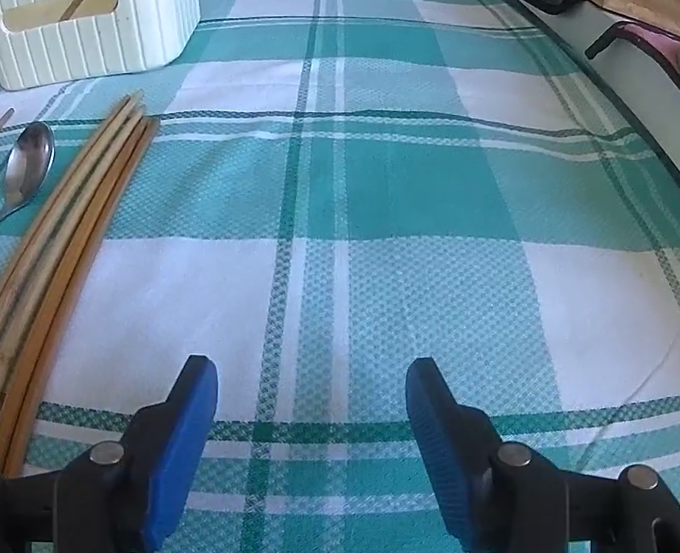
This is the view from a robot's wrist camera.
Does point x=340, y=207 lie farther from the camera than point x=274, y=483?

Yes

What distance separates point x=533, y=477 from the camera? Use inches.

2.7

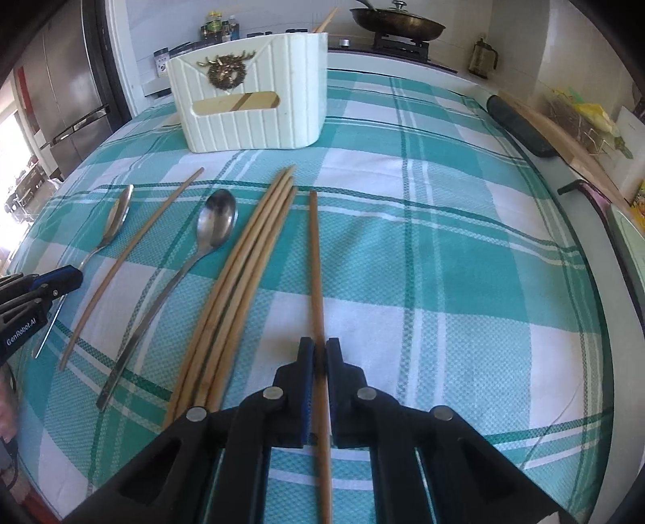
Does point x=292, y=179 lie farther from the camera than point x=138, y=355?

Yes

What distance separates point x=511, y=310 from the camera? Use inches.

5.3

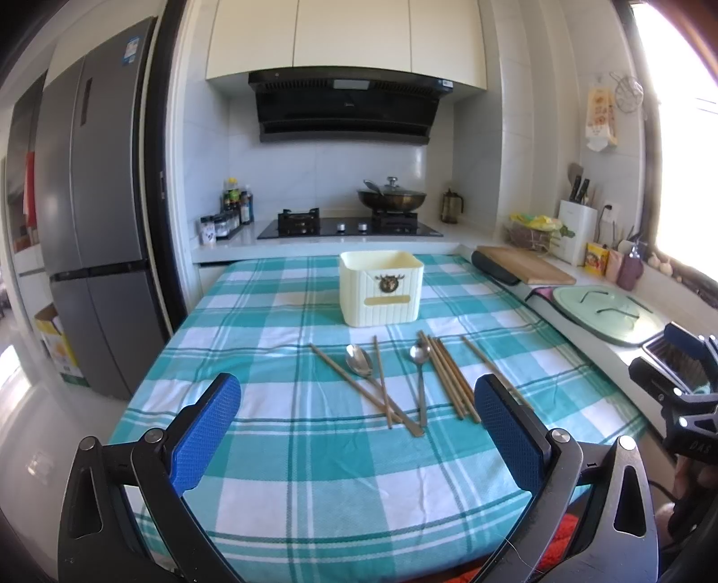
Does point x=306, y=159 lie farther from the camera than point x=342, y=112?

Yes

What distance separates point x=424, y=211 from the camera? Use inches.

59.9

